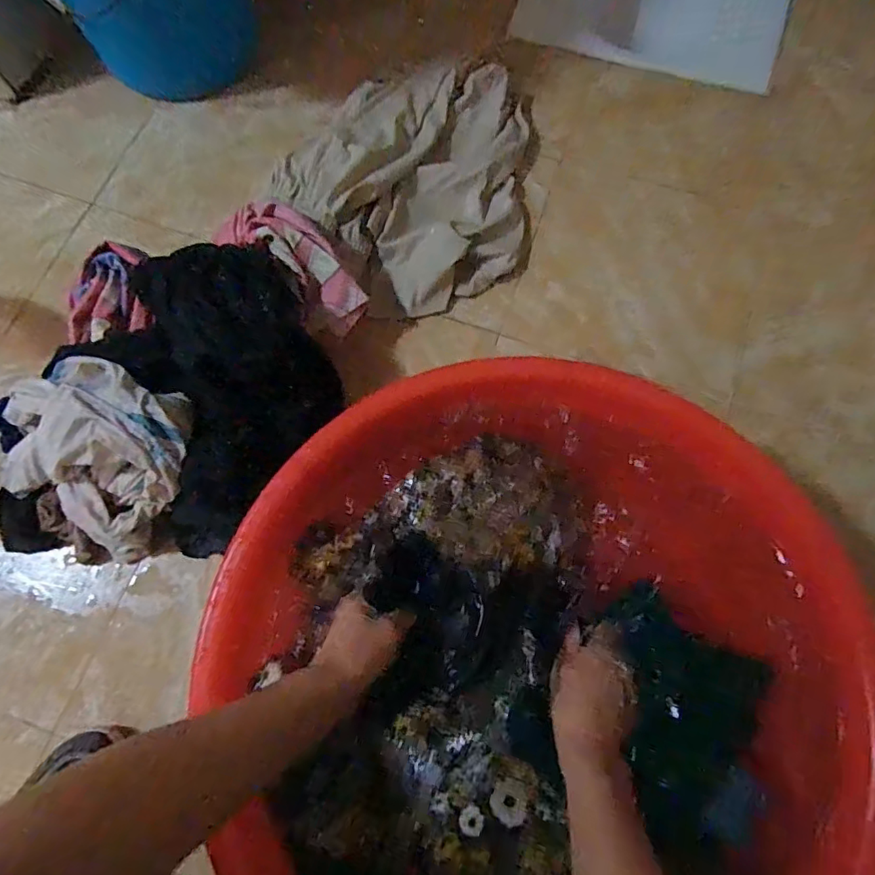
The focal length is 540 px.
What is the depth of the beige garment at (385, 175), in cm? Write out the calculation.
Edges: (268, 190), (524, 190)
Actual size: about 34.9 cm
Apparent size = 524 - 268 = 256 px
Distance = focal length * actual size / apparent size = 540 * 34.9 / 256 = 73.6 cm
